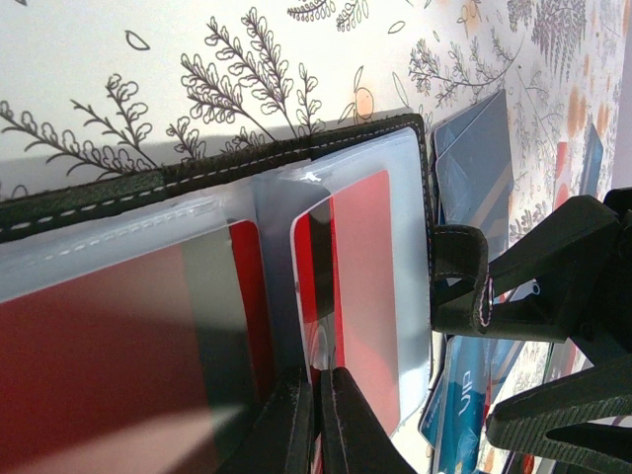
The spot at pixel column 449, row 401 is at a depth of 19.1 centimetres.
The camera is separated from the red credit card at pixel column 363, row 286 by 11.6 centimetres.
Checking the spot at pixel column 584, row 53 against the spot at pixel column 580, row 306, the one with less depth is the spot at pixel column 580, row 306.
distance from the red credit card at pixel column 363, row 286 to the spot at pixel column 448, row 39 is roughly 10.4 centimetres
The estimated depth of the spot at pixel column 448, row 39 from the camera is 15.9 centimetres.
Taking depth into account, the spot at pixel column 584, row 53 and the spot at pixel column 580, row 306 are 27.2 centimetres apart.
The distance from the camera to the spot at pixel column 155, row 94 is 7.4 centimetres.
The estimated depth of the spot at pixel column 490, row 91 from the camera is 19.8 centimetres.
